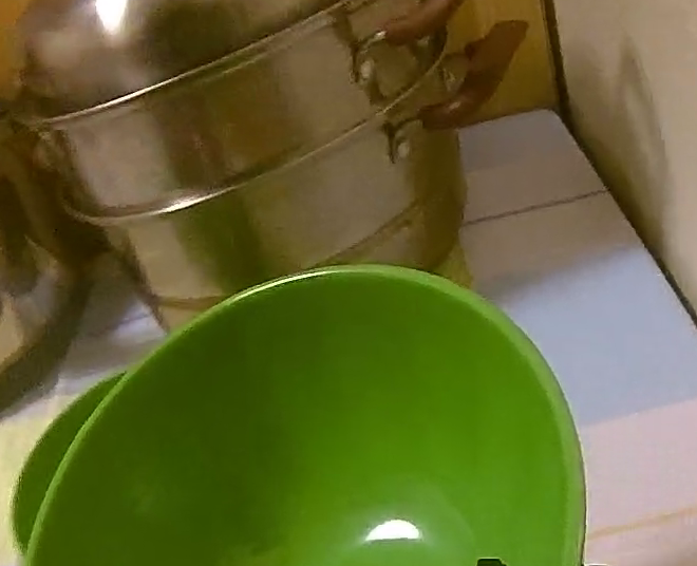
How far off is the point at (382,148) from whoever took this picture?

47.1 cm.

Quick one: depth of the point at (294,547)?

20.8 cm.

which one is more distant the point at (306,509) or the point at (590,439)

The point at (590,439).

Give the depth of the point at (447,529) relative to the camera.

19.3 cm.

Could you work out the distance between the point at (294,547) and the point at (382,148)?

30.5 cm.

